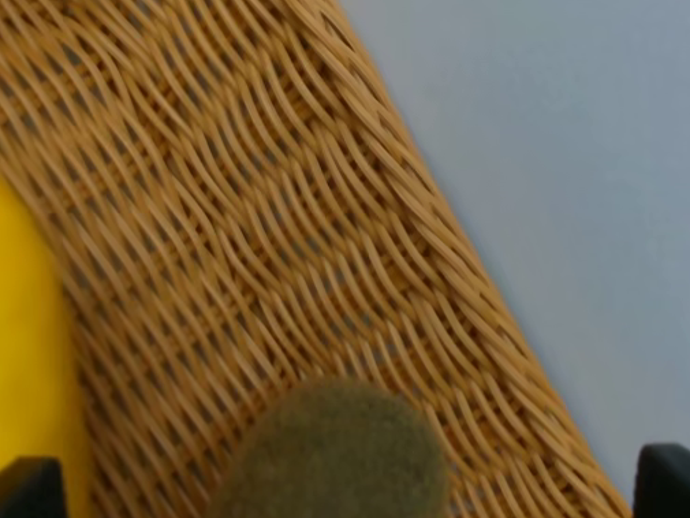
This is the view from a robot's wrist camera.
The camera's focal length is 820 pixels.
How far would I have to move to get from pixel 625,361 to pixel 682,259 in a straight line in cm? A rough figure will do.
3 cm
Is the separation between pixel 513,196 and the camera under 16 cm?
Nope
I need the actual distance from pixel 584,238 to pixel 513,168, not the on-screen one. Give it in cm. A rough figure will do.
3 cm
